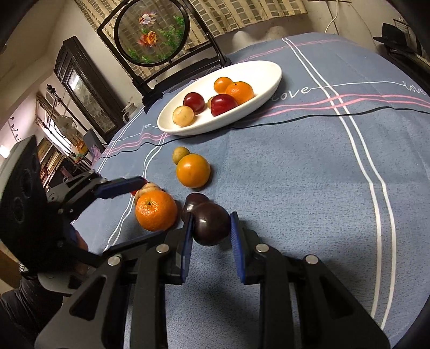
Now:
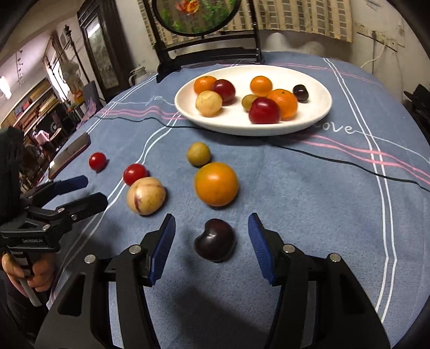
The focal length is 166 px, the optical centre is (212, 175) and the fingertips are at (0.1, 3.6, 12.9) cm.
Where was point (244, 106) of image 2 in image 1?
[209, 107]
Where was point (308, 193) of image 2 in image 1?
[269, 152]
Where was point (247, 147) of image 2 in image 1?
[216, 138]
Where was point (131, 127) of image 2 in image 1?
[131, 156]
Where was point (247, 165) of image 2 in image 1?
[218, 151]
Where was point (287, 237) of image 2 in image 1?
[254, 192]
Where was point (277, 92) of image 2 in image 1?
[231, 86]
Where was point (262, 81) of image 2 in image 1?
[223, 81]
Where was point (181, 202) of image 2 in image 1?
[174, 195]
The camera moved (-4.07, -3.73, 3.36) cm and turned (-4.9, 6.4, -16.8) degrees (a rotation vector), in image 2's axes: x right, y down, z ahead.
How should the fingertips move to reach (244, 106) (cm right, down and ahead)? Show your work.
Match in image 1: (209, 107)
Lens distortion: small
Without the rotation = (209, 107) rotated by (4.9, -6.4, 16.8) degrees = (213, 89)
Shift in x = 213 - 244 = -31 px
Pixels from centre = 213 - 212 = 1 px
Depth = (focal length * move right - pixels from centre * move ahead) / shift = (166 * (-4.07) - 1 * 3.36) / (-31) = (-675.62 - 3.36) / (-31) = -678.98 / (-31) = 21.9 cm
Right of the camera ≈ 4.5 cm
Down from the camera ≈ -9.9 cm
From the fingertips = (right, down, depth) - fingertips = (4.5, -9.9, 21.9) - (0.1, 3.6, 12.9) = (4.4, -13.5, 9.0) cm
If I closed now, would that point be between the fingertips? no
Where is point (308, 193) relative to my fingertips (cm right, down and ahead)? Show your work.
Match in image 1: (269, 152)
Lens distortion: too large to triangulate
Estimated depth ≈ 13.1 cm
Right of the camera ≈ 8.7 cm
Down from the camera ≈ 1.7 cm
From the fingertips = (right, down, depth) - fingertips = (8.7, 1.7, 13.1) - (0.1, 3.6, 12.9) = (8.6, -1.9, 0.2) cm
If I closed now, would that point be between the fingertips? no
